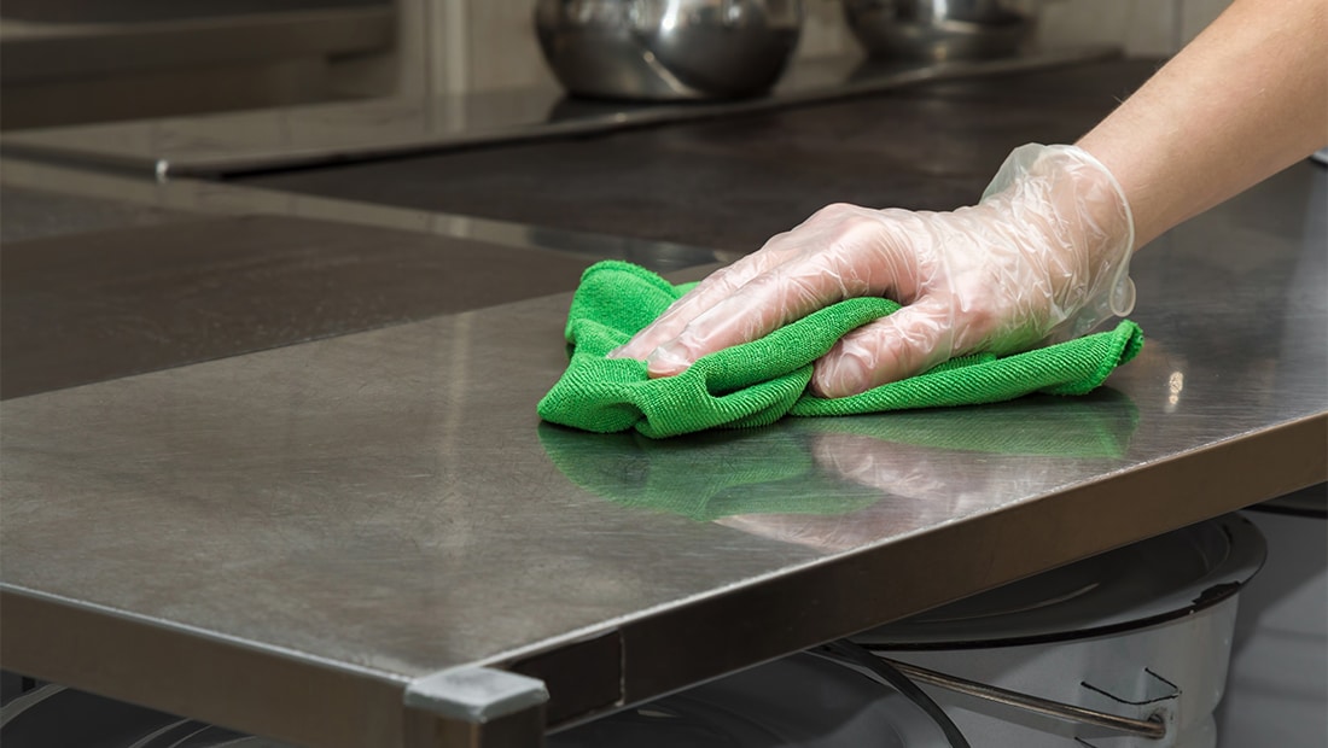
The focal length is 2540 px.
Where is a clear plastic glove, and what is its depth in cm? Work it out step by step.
Position in the image: (928, 272)
Endpoints: (610, 356), (1131, 232)
Span in the image = sqrt((1131 - 610)^2 + (356 - 232)^2) = 536 px
Real span ≈ 22.5 cm
Distance = focal length * real span / span in the image = 2540 * 22.5 / 536 = 106.6 cm
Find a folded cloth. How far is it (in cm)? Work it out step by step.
Position in the image: (778, 366)
Endpoints: (570, 361), (1133, 356)
Span in the image = sqrt((1133 - 570)^2 + (361 - 356)^2) = 563 px
Real span ≈ 22.5 cm
Distance = focal length * real span / span in the image = 2540 * 22.5 / 563 = 101.5 cm
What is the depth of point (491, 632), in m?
0.800
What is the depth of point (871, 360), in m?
1.027
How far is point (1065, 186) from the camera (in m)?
1.111
